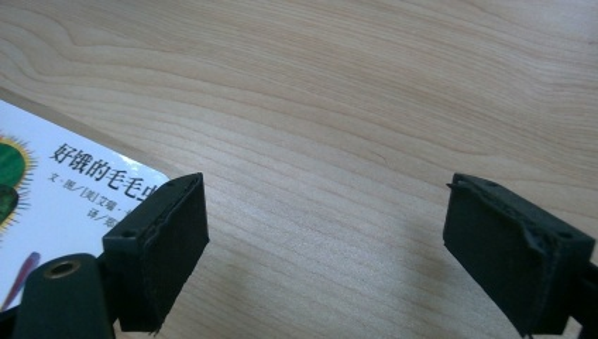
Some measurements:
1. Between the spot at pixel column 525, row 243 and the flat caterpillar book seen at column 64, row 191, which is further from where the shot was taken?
Looks like the flat caterpillar book seen at column 64, row 191.
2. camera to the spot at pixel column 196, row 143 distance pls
Maybe 13.7 centimeters.
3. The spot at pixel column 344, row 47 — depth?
That's 15.6 centimeters.
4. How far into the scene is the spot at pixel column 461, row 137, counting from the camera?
12.9 centimeters from the camera.
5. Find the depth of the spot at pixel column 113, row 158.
About 12.2 centimeters.
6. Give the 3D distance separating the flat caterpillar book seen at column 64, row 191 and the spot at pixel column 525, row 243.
Around 14.7 centimeters, point to point.
